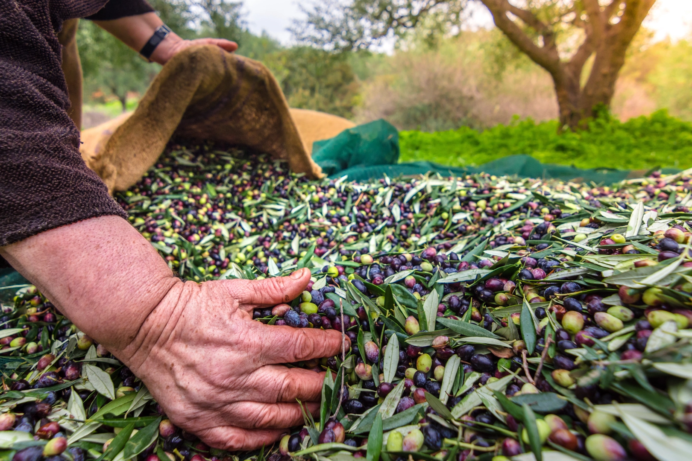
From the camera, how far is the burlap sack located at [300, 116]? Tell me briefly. Around 878 mm.
